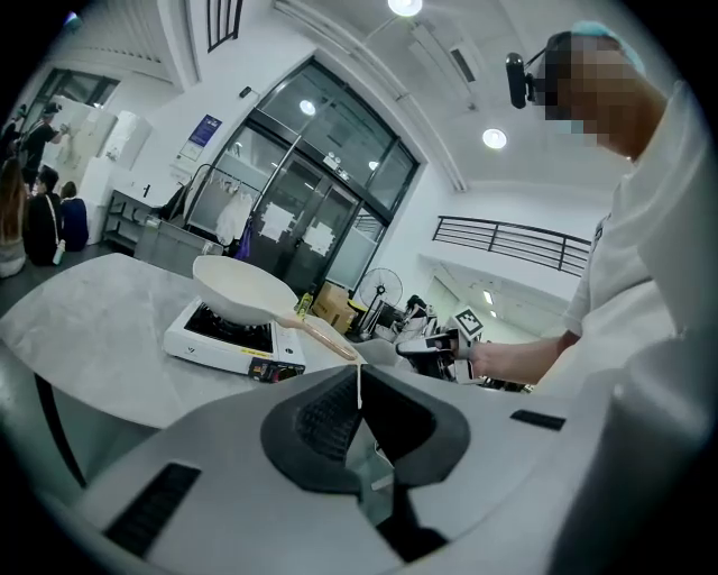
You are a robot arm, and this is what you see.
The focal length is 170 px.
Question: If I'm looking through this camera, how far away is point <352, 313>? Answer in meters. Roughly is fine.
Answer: 3.03

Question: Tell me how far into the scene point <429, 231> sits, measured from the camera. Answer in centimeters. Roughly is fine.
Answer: 437

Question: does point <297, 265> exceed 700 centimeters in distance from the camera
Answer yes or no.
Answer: no

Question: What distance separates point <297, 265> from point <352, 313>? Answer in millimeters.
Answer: 1365

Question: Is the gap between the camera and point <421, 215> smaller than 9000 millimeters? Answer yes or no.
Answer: yes

